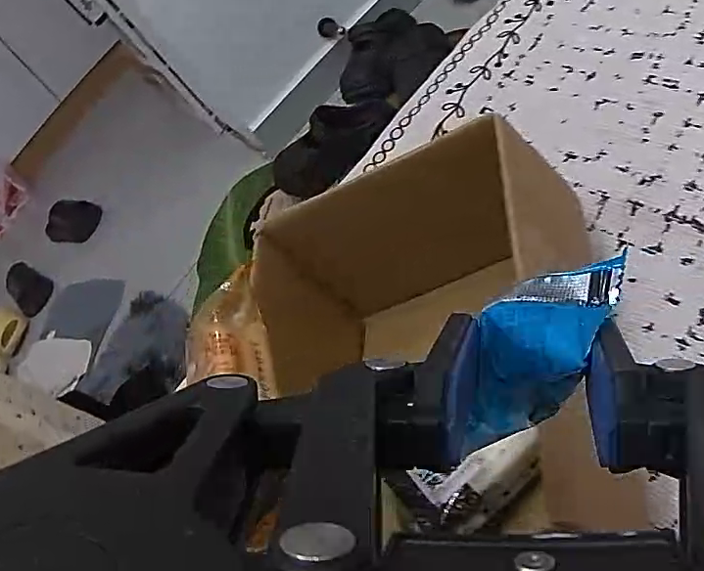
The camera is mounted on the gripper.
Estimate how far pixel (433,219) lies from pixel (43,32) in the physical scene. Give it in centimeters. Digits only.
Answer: 228.1
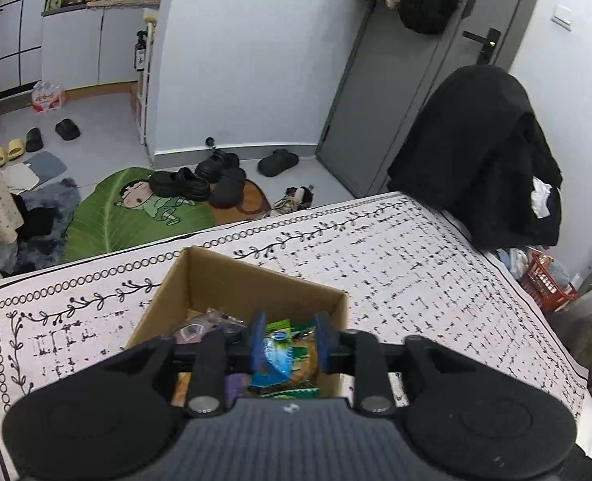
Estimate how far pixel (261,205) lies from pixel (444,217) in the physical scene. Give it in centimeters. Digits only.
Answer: 76.3
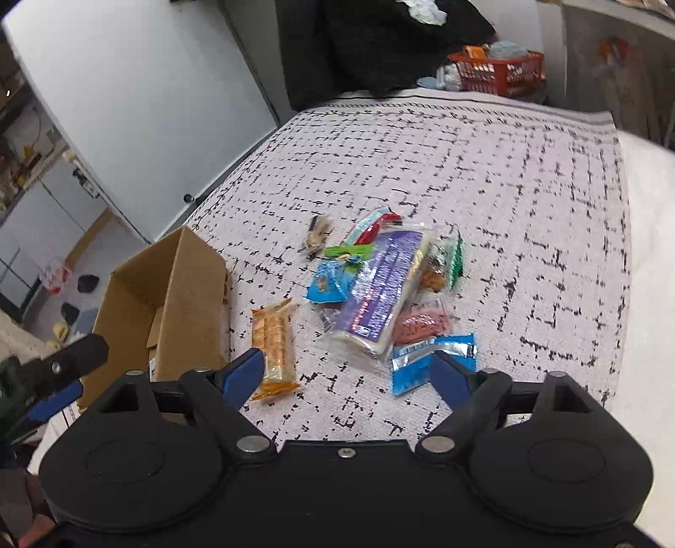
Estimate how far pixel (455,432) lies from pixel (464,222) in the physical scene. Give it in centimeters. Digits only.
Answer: 26.9
